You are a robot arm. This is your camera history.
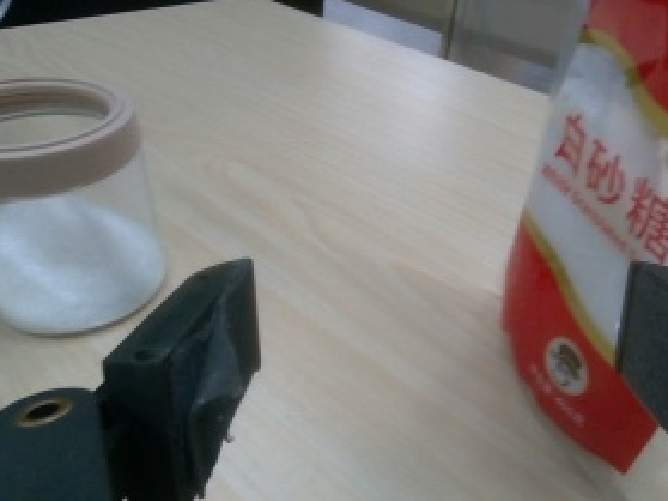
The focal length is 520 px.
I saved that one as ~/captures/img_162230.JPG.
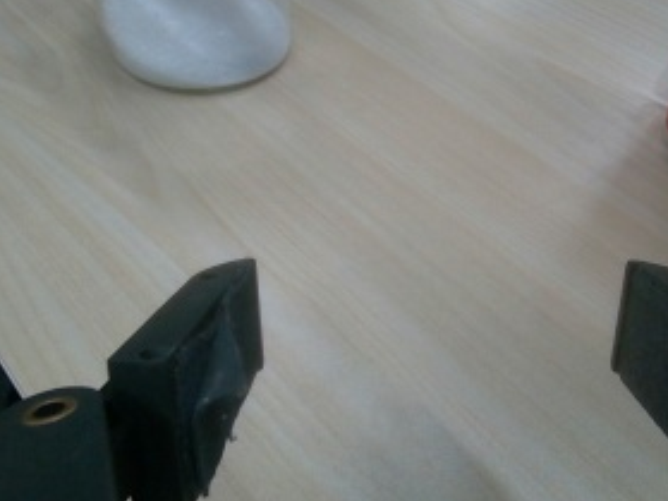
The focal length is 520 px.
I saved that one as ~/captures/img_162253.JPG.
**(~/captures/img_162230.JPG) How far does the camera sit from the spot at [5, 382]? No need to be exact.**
231 mm

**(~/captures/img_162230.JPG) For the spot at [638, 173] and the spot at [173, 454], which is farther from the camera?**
the spot at [638, 173]

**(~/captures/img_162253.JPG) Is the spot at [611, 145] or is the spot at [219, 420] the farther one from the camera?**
the spot at [611, 145]

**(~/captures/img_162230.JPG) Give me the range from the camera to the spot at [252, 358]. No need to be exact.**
96 mm

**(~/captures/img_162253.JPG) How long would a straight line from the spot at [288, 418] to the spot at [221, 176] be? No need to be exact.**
97 mm

